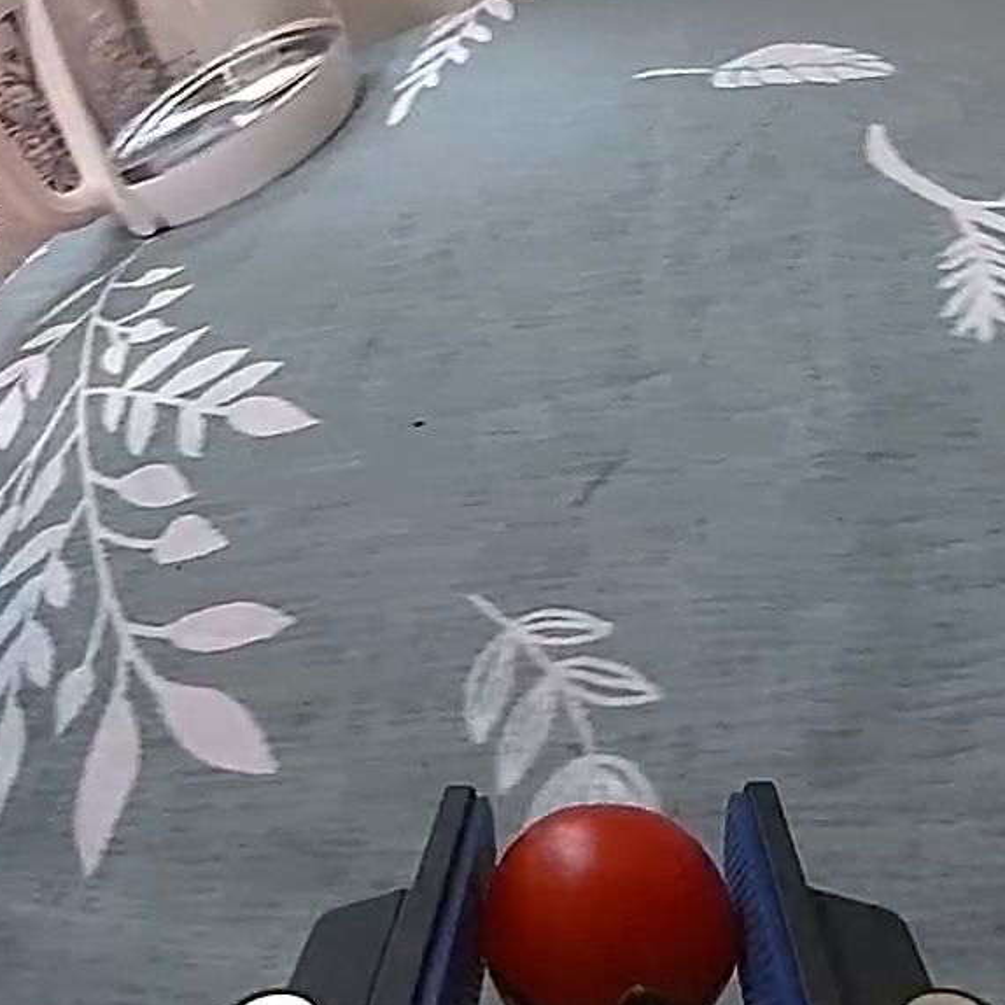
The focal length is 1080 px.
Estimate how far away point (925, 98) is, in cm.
32.2
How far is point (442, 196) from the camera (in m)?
0.38
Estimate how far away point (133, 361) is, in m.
0.39
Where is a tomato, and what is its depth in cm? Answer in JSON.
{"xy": [603, 916], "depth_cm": 9.9}
